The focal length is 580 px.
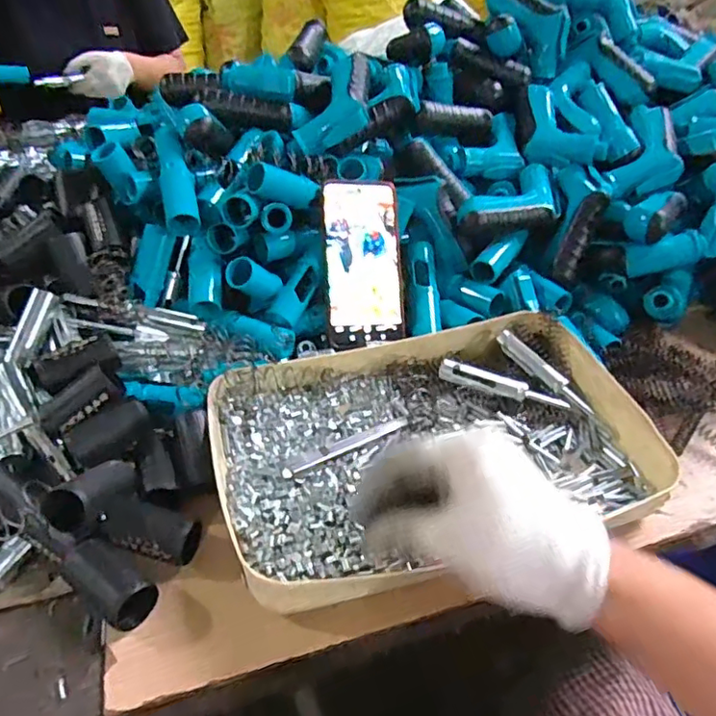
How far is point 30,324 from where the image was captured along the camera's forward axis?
511mm

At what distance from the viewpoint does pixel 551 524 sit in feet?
0.875

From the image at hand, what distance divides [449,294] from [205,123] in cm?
29.5

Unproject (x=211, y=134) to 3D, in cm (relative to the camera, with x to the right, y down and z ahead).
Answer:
(-14.0, -21.3, 55.0)

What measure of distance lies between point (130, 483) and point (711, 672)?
37.4 centimetres

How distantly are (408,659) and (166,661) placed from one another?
29.7cm

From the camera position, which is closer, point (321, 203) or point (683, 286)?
point (321, 203)

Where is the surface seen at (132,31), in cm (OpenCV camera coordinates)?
(-49.0, -70.9, 125.2)

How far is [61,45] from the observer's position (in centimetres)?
128.5

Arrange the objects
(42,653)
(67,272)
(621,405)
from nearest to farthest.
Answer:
1. (42,653)
2. (621,405)
3. (67,272)

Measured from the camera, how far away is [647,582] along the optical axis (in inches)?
10.49

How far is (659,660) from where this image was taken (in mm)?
261

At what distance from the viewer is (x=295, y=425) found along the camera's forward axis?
19.57 inches

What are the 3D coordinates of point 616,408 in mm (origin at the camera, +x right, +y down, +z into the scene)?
(219, 43, 488)

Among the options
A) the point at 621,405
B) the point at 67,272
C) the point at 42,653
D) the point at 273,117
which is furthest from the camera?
the point at 273,117

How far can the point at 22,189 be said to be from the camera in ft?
2.026

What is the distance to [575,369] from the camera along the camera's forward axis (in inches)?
20.89

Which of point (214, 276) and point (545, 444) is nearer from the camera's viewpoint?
point (545, 444)

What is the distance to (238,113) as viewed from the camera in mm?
600

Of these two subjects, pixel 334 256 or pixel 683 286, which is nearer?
pixel 334 256

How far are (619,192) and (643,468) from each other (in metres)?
0.322

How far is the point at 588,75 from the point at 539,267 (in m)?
0.280

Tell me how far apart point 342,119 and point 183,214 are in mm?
187
